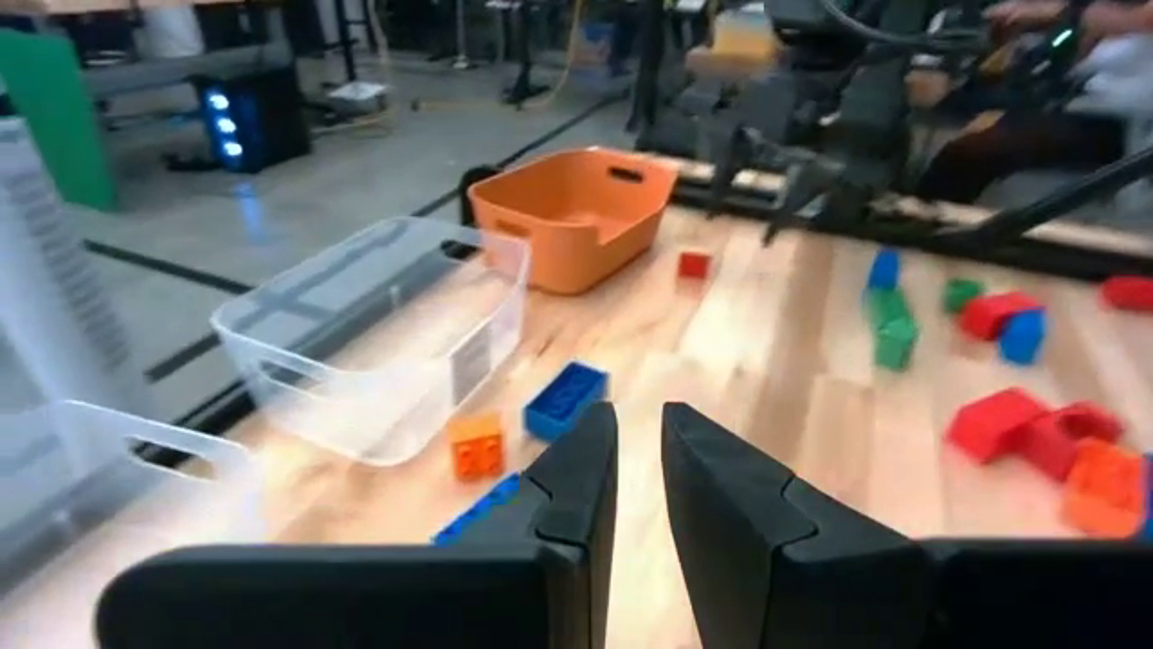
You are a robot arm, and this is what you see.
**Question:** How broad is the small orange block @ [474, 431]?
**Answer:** About 29 mm.

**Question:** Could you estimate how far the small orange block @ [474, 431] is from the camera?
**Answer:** About 357 mm.

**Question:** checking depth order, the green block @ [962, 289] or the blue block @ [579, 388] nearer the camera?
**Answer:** The blue block.

